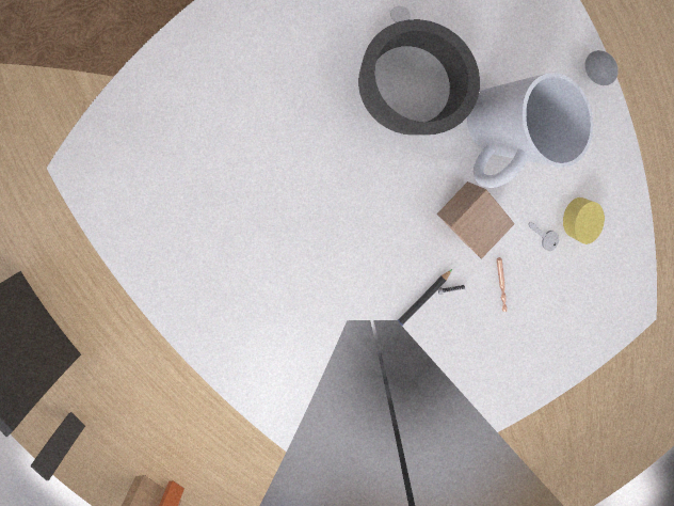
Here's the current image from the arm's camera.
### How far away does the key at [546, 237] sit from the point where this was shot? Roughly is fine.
31 centimeters

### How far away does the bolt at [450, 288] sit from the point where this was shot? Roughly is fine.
33 centimeters

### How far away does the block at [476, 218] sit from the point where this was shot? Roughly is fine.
26 centimeters

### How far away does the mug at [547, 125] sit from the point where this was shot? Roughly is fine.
23 centimeters

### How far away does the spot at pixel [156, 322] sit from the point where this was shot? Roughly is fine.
36 centimeters

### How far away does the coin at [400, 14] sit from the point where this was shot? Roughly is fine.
24 centimeters

